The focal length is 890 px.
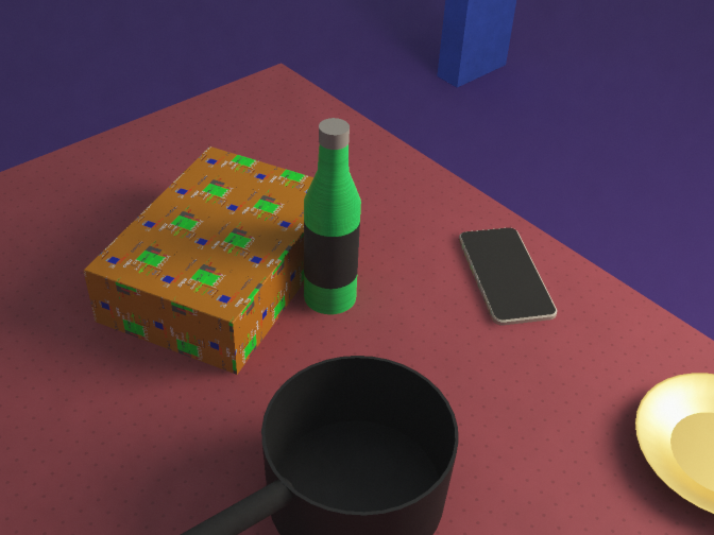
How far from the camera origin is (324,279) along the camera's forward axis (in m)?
0.967

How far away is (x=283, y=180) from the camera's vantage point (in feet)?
3.459

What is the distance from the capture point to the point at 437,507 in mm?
763

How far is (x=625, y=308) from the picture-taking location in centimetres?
102.8

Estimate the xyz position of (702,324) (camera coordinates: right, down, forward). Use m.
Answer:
(0.834, 0.137, 2.124)

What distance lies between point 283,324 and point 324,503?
0.776 ft

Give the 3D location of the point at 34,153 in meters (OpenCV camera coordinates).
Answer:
(-0.909, -0.322, 2.533)

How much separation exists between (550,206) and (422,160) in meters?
1.293

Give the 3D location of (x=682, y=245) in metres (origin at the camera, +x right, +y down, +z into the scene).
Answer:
(0.864, -0.058, 2.340)

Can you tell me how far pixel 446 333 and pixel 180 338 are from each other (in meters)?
0.289

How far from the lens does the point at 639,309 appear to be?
1027mm

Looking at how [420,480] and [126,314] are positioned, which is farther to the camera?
[126,314]

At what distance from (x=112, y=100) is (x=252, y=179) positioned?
1.857 meters

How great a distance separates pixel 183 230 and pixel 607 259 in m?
1.553

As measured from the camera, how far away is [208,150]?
1.094 meters

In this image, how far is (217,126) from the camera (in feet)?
4.173

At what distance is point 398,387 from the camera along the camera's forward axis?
842 millimetres

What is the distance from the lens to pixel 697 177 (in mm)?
2572

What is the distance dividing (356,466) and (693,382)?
367 millimetres
